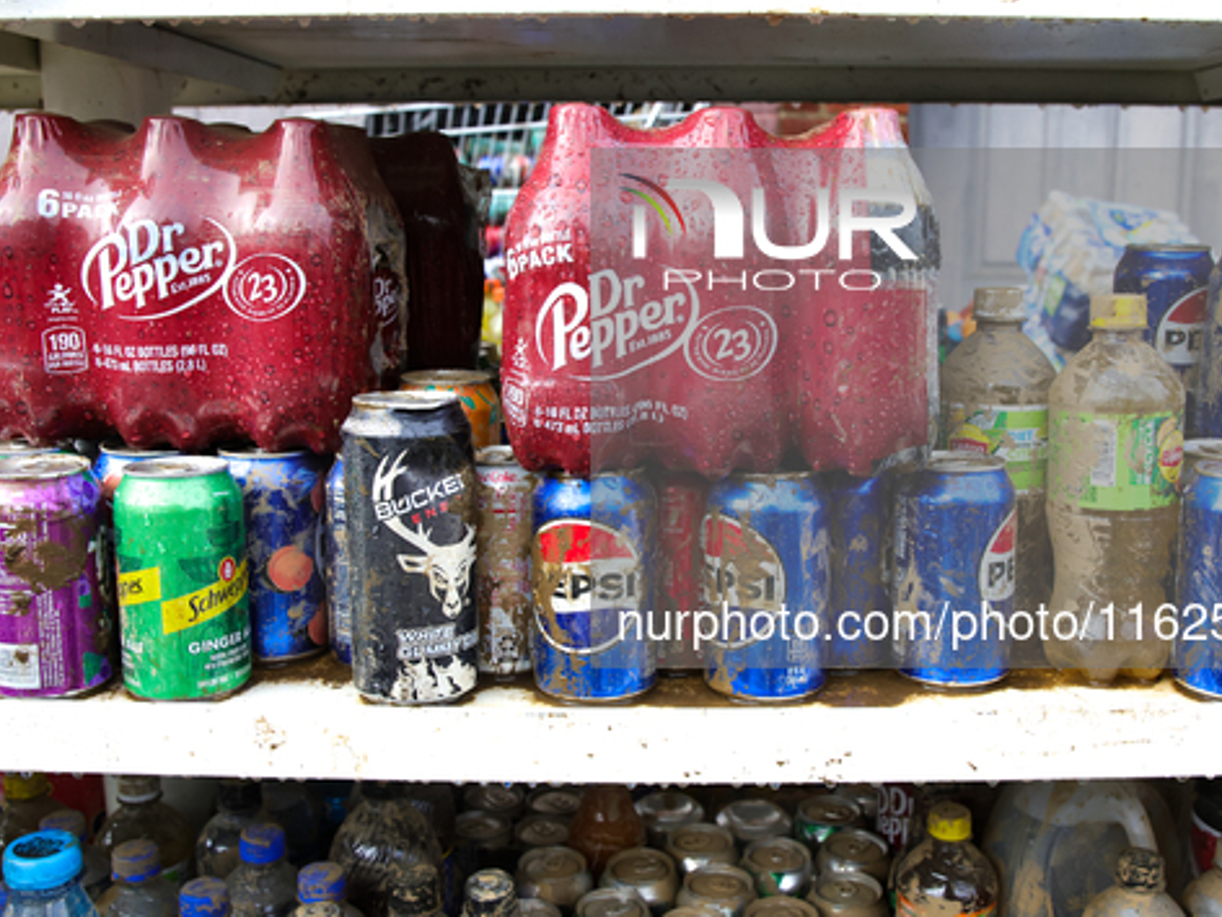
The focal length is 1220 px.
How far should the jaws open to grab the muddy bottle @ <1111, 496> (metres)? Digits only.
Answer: 0.069
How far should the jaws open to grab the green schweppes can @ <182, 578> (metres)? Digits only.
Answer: 0.065
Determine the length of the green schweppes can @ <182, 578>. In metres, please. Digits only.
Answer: 0.121
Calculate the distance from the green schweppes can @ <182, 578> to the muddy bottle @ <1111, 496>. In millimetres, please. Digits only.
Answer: 477
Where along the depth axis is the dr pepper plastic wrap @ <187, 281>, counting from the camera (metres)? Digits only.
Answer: 0.651
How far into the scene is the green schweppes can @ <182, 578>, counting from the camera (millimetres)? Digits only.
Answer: 606
